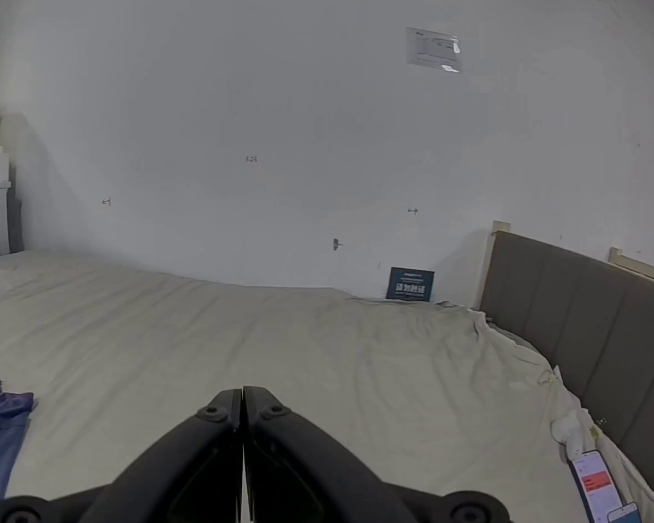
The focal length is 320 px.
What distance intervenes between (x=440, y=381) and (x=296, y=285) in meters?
0.69

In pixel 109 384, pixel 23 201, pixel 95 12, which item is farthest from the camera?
pixel 23 201

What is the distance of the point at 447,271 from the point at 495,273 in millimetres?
204

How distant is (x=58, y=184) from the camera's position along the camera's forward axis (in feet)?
3.47

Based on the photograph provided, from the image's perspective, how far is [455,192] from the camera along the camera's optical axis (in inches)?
44.33

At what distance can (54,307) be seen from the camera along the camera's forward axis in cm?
60.5

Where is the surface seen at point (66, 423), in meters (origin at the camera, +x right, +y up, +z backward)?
(-0.362, -0.250, -0.310)

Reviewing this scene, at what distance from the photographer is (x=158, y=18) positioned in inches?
36.31

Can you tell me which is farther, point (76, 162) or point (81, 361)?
point (76, 162)

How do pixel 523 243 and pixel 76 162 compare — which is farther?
pixel 76 162

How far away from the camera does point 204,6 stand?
92.8 centimetres

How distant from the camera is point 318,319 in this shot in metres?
0.87

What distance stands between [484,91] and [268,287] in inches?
44.49

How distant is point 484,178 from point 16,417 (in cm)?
146.3

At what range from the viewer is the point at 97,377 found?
0.43 m

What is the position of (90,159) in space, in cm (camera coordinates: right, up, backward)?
(-99.9, 45.5, -104.5)

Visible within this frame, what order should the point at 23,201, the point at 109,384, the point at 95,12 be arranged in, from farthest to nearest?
the point at 23,201, the point at 95,12, the point at 109,384

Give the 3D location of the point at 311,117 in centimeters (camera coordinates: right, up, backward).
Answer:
(-3.7, 51.2, -105.7)

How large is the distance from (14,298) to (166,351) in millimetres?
548

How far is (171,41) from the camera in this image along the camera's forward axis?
95.5 centimetres

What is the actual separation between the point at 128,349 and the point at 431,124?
3.861ft

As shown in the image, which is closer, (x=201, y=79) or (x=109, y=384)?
(x=109, y=384)

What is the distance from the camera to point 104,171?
3.482 feet
